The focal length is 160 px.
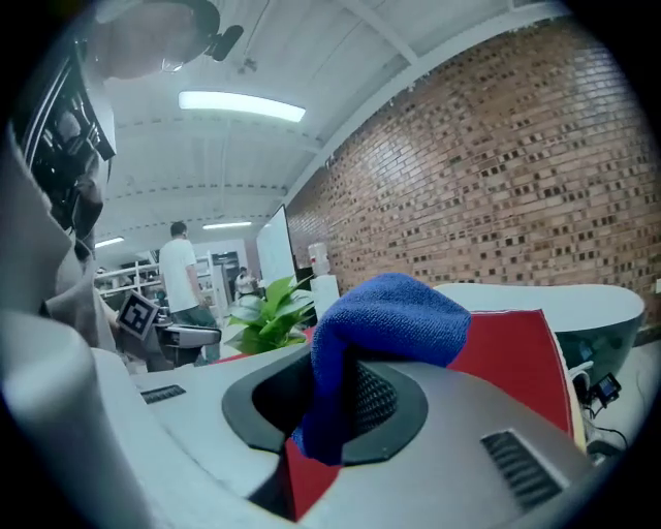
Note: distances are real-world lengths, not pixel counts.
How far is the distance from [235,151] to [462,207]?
3699 mm

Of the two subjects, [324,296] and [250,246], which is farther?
[250,246]

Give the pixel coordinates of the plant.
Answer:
[271, 311]

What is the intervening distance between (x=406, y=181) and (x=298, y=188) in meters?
2.717

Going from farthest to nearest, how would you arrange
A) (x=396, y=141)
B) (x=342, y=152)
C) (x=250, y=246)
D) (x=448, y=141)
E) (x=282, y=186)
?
(x=250, y=246) → (x=282, y=186) → (x=342, y=152) → (x=396, y=141) → (x=448, y=141)

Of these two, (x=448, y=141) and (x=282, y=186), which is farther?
(x=282, y=186)

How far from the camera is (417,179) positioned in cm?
137.7

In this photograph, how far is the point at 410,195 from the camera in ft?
4.868

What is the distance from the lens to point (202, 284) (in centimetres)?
447.9

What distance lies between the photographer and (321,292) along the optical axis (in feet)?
8.077

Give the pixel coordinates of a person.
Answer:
(178, 274)

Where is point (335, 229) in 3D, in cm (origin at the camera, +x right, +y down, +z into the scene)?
(13.2, -60.2, 263.2)

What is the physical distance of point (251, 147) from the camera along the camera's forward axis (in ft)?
8.000

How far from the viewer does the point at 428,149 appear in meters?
1.206

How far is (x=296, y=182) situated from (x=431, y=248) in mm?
3385

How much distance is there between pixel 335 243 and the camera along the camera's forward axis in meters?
2.682

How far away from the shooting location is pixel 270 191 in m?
4.119

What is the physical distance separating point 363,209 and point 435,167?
3.412ft

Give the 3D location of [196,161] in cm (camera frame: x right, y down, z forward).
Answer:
(-260.9, -206.4, 222.0)
